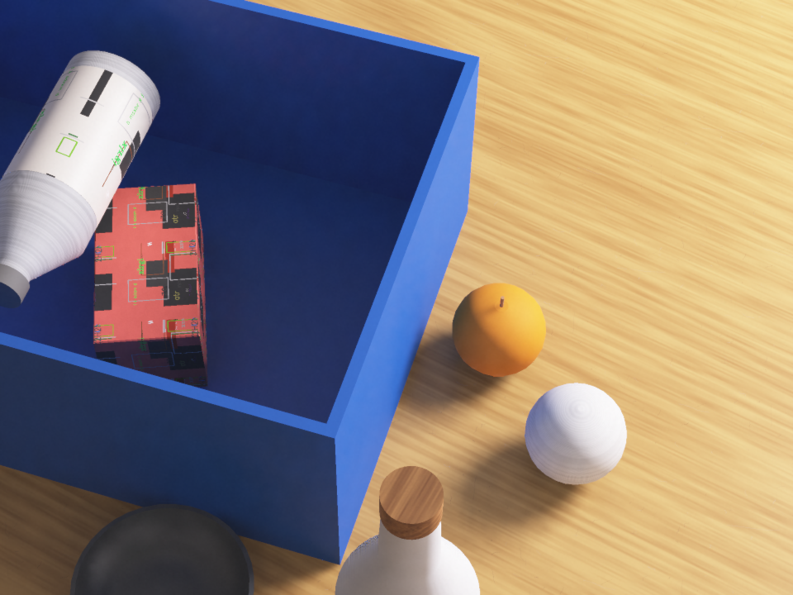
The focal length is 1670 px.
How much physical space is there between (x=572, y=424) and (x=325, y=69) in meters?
0.298

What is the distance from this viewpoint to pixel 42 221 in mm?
1074

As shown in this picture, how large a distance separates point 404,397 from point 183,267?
0.176 meters

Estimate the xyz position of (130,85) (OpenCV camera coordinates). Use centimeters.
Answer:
(-18.1, -14.5, 114.0)

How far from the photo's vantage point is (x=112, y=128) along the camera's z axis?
3.677 feet

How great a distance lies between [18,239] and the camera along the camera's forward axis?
107.2cm

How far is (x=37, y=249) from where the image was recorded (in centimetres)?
107.5

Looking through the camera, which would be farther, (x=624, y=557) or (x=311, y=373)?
(x=311, y=373)

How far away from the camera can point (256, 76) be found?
1.178m

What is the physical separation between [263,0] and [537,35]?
224 millimetres

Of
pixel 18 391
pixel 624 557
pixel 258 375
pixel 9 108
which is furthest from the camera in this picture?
pixel 9 108

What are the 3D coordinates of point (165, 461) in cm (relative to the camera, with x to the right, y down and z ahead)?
(-14.3, 10.2, 103.6)

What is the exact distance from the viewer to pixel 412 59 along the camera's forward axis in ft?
3.650

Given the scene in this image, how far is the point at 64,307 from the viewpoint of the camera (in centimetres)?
118.8

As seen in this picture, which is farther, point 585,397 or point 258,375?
point 258,375

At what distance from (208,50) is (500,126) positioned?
24.6 centimetres

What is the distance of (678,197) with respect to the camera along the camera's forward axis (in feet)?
4.108
